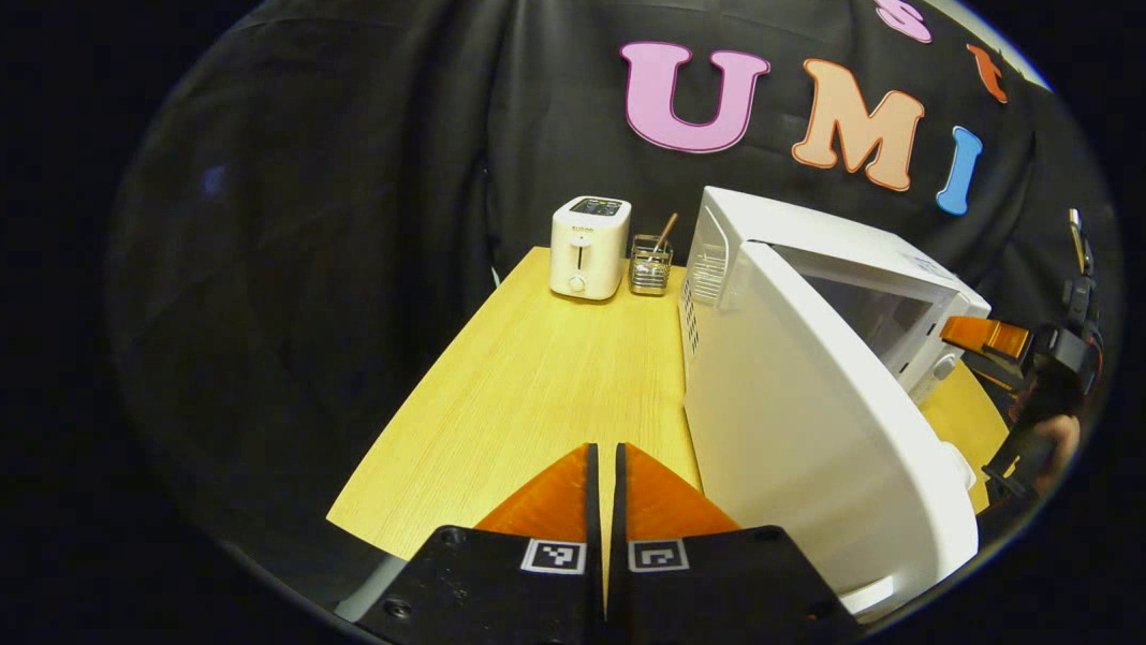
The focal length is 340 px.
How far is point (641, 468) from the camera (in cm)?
11.6
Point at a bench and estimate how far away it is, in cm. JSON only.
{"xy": [533, 391], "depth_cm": 39.4}
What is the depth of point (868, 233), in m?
0.403
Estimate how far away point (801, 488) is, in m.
0.136
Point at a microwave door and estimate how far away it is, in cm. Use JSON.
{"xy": [823, 434], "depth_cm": 13.3}
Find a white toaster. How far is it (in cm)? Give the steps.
Location: (589, 247)
Opposite edges: (548, 244), (624, 252)
Apparent span = √((624 - 548)² + (252 - 244)²) = 76 px
True span ≈ 12.6 cm
Depth = focal length · true span / apparent span = 340 · 12.6 / 76 = 56.4 cm
